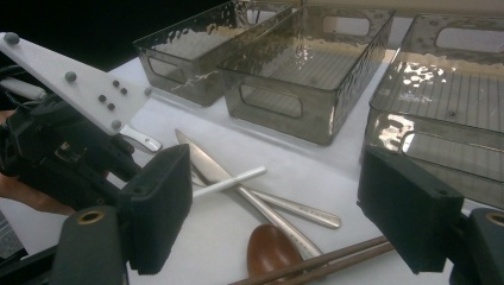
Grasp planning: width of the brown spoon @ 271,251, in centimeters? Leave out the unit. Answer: 3.5
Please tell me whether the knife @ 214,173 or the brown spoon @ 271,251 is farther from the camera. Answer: knife
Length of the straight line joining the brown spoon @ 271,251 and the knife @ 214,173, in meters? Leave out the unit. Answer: 0.106
